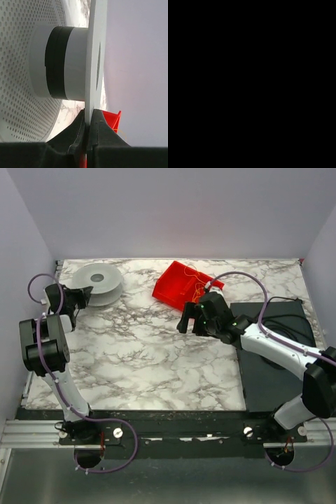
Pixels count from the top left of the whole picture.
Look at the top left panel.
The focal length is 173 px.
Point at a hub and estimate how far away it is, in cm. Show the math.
Position in the image: (59, 62)
Opposite edges: (56, 98), (59, 27)
Apparent size = √((59 - 56)² + (98 - 27)²) = 71 px
True size ≈ 6.7 cm
Depth = focal length × true size / apparent size = 173 × 6.7 / 71 = 16.3 cm
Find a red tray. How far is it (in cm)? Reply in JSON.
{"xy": [111, 119], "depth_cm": 46.4}
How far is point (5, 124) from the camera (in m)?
0.14
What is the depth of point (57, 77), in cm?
15.3
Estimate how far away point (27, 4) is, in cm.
14.4
